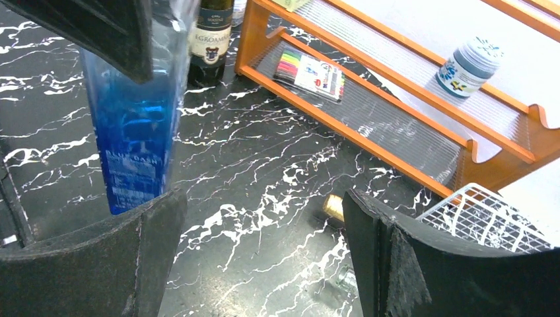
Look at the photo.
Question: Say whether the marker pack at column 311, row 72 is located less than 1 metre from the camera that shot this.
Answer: Yes

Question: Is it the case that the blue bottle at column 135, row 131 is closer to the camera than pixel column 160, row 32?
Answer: No

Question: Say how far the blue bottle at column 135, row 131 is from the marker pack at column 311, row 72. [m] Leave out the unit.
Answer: 0.425

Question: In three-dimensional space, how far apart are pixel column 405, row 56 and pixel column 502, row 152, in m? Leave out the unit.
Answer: 0.226

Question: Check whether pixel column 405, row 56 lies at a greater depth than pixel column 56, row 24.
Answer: Yes

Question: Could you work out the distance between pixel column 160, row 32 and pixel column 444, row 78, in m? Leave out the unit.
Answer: 0.427

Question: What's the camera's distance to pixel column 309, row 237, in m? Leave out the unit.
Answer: 0.408

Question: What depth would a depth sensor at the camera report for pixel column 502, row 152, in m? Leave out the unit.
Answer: 0.470

